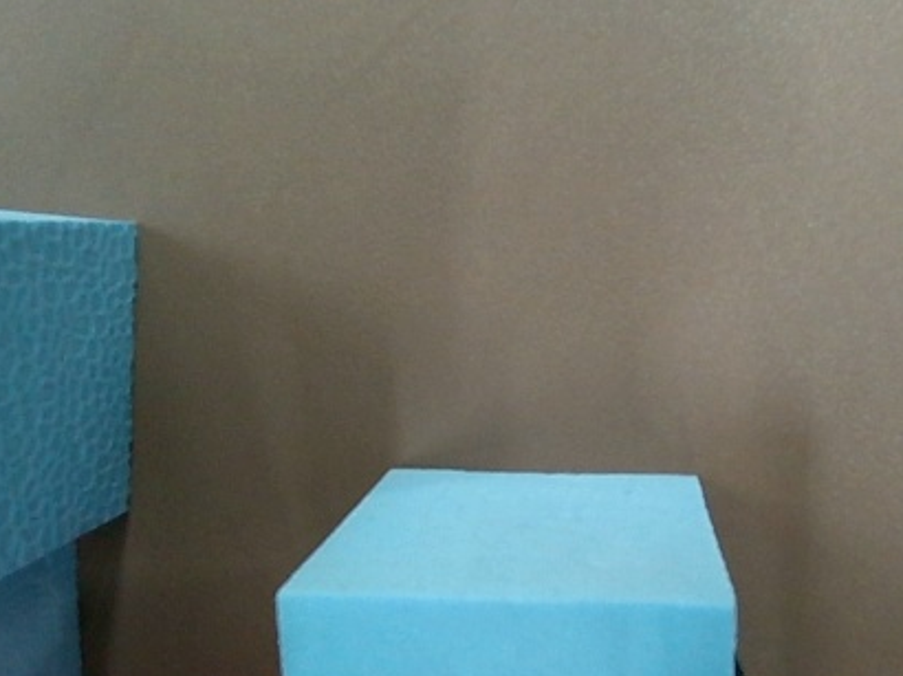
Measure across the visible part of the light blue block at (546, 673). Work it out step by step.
True span ≈ 5.6 cm
Opposite edges: (285, 673), (732, 673)
Span in pixels = 732 - 285 = 447 px
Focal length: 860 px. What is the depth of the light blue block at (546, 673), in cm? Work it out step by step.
Depth = focal length × true span / span in pixels = 860 × 5.6 / 447 = 10.8 cm
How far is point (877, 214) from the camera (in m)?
0.156
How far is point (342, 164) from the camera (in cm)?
16.2
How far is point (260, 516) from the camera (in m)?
0.173
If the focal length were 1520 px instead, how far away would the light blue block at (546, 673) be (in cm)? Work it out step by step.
Depth = focal length × true span / span in pixels = 1520 × 5.6 / 447 = 19.0 cm
